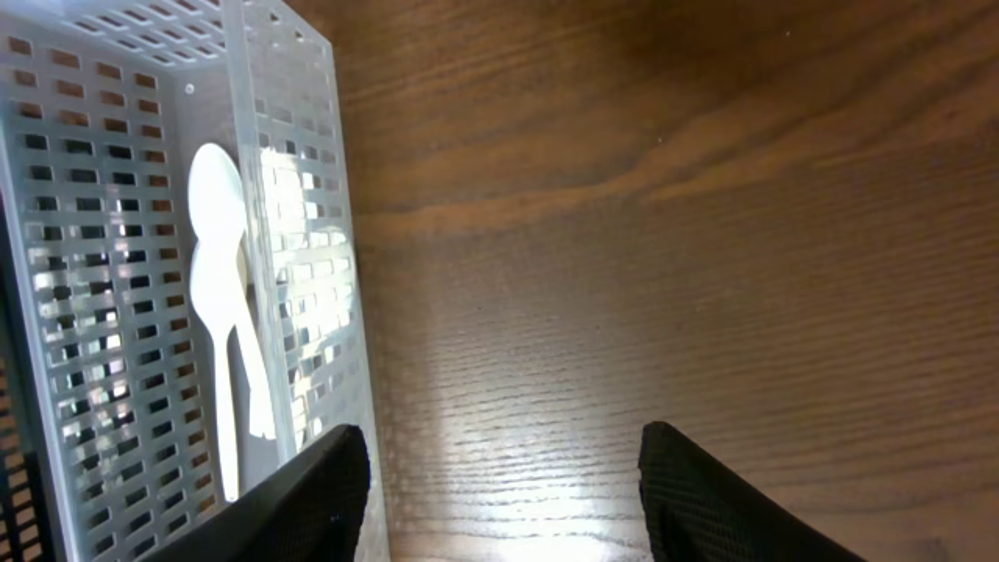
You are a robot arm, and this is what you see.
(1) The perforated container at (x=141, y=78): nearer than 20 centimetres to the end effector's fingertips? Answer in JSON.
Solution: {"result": false}
